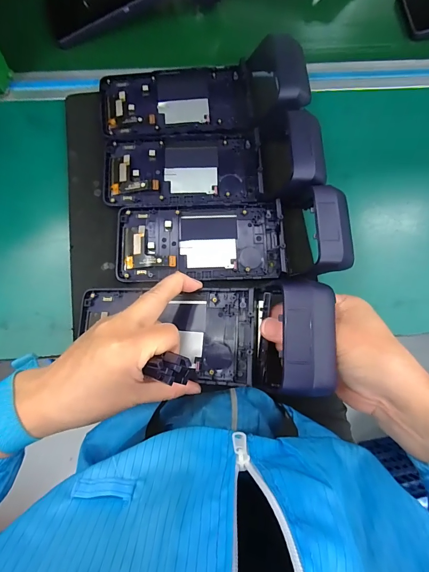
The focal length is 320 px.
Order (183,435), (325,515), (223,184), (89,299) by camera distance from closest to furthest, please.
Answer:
(325,515)
(183,435)
(89,299)
(223,184)

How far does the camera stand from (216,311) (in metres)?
0.28

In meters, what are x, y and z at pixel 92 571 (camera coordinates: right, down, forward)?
(-0.063, 0.147, 0.164)

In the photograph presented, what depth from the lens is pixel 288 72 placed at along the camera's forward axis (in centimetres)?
31.4

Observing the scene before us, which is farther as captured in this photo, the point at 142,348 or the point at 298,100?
the point at 298,100

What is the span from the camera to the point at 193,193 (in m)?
0.34

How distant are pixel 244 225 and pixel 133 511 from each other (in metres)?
0.25

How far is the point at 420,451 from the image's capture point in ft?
0.71

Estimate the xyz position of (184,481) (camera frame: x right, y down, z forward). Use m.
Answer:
(-0.019, 0.126, 0.206)

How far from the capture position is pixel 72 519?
18.7cm

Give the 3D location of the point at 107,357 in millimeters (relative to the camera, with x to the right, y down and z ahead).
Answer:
(-71, 48, 212)

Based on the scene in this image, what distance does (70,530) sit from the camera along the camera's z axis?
7.16 inches

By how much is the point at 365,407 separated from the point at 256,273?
0.15 metres

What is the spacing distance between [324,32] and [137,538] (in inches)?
25.32

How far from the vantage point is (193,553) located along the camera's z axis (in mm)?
162

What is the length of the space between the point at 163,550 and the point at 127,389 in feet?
0.31

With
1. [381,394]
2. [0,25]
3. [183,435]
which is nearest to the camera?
[381,394]

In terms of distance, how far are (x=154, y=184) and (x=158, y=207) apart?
0.02 meters

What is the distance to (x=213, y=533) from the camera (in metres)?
0.17

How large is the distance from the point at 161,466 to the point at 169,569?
0.06 metres

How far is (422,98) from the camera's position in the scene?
40.9cm

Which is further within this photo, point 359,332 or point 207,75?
point 207,75

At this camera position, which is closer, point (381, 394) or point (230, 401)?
point (381, 394)
